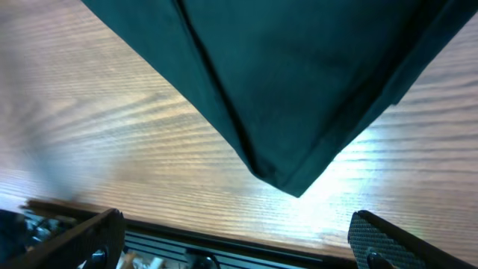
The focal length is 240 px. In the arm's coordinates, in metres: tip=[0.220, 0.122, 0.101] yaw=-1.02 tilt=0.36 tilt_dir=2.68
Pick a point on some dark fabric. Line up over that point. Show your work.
Dark fabric: at (291, 69)
Going straight down, the gripper lands at: (283, 97)
Error right in the image: about 0.003 m
Error up in the image: about 0.023 m
Image right, in the arm's axes = (cos(yaw), sin(yaw)) = (cos(-1.02), sin(-1.02)) = (0.523, -0.852)
Image up, in the arm's axes = (-sin(yaw), cos(yaw)) = (0.852, 0.523)
Move = error right * image right + error up * image up = 0.003 * (0.523, -0.852) + 0.023 * (0.852, 0.523) = (0.021, 0.009) m
Target = tip + move = (0.220, 0.122) + (0.021, 0.009) = (0.241, 0.131) m
Distance to move = sqrt(0.021^2 + 0.009^2) = 0.023 m
Lined up already (within 0.02 m)? 0.023 >= 0.02, so no
